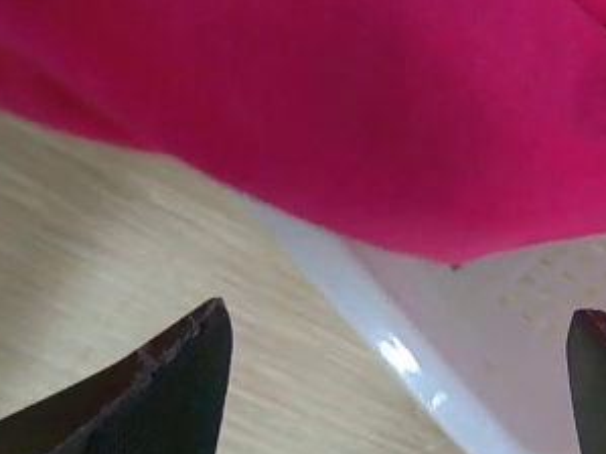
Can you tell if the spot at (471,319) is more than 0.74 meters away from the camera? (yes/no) No
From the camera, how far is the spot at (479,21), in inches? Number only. 6.8
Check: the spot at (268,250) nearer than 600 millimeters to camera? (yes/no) Yes
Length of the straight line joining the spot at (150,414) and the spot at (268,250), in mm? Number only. 206
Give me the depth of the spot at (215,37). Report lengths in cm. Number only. 15.9
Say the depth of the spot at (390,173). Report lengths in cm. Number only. 17.4
